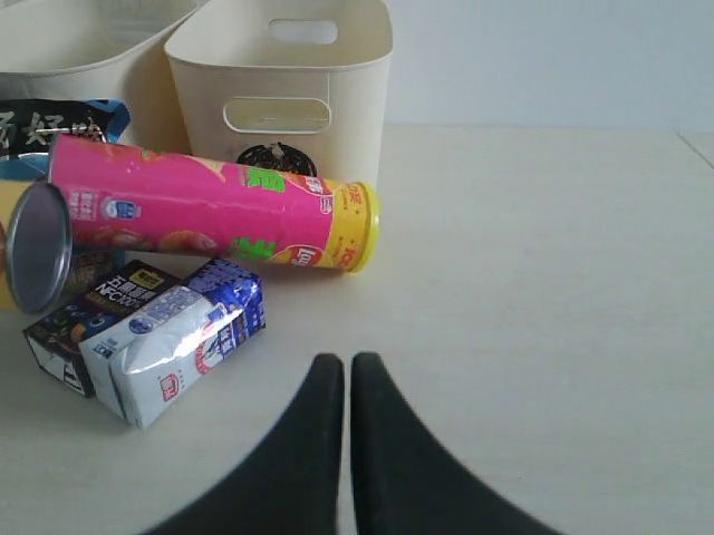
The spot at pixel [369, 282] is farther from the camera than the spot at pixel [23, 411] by 3.9 inches.
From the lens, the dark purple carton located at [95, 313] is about 12.6 inches away.
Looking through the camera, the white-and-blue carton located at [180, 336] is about 11.9 inches away.
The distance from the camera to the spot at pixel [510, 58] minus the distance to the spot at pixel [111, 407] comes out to 11.6 inches.
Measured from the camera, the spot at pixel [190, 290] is 12.8 inches away.
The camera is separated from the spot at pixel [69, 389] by 13.1 inches.
